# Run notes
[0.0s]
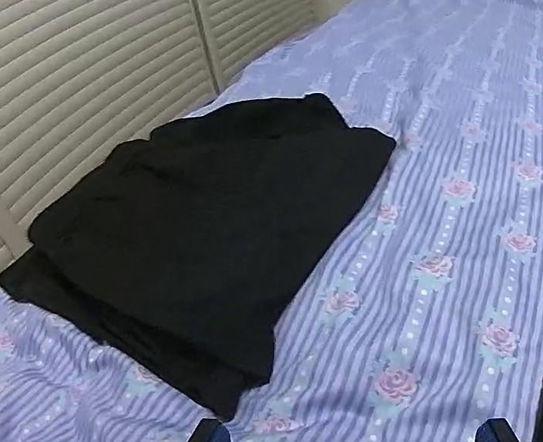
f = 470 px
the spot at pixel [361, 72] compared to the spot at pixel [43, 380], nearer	The spot at pixel [43, 380]
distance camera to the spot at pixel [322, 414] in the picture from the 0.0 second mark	222 millimeters
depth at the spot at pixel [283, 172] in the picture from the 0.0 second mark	354 millimeters
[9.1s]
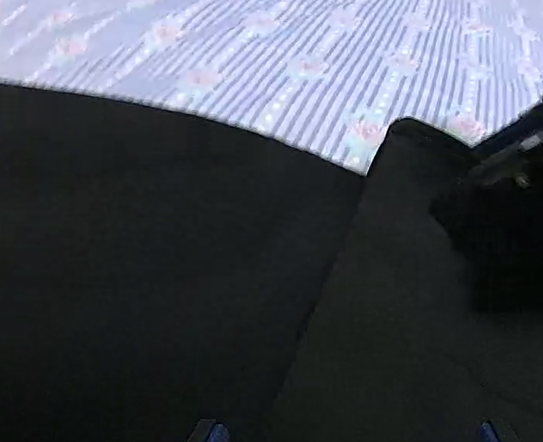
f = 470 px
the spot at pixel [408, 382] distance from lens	158 millimeters
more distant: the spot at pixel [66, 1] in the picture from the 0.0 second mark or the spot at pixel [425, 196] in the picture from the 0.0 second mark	The spot at pixel [66, 1] in the picture from the 0.0 second mark
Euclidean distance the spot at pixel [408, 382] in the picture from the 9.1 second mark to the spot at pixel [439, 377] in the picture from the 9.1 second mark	13 millimeters
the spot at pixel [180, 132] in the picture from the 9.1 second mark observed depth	235 millimeters
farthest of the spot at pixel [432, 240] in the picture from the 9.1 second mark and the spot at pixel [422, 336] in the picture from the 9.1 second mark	The spot at pixel [432, 240] in the picture from the 9.1 second mark
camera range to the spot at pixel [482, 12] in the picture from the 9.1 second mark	434 millimeters
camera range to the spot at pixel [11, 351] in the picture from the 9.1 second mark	156 millimeters
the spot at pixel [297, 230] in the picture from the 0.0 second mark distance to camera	308 millimeters
